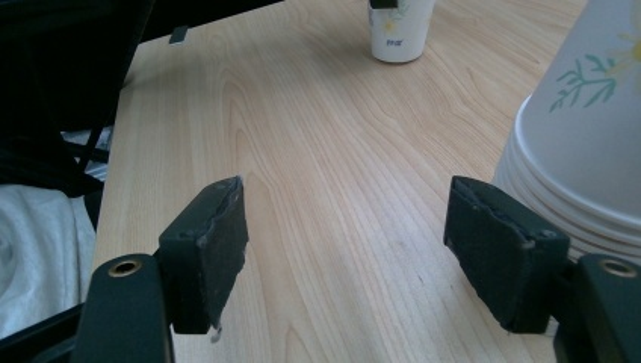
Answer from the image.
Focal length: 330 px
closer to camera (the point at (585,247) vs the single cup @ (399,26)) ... the point at (585,247)
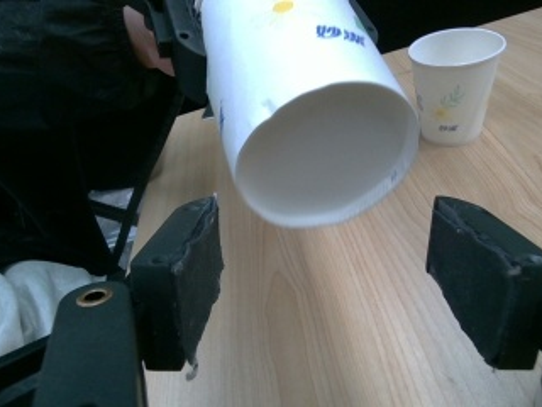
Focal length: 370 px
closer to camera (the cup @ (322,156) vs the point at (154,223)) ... the cup @ (322,156)
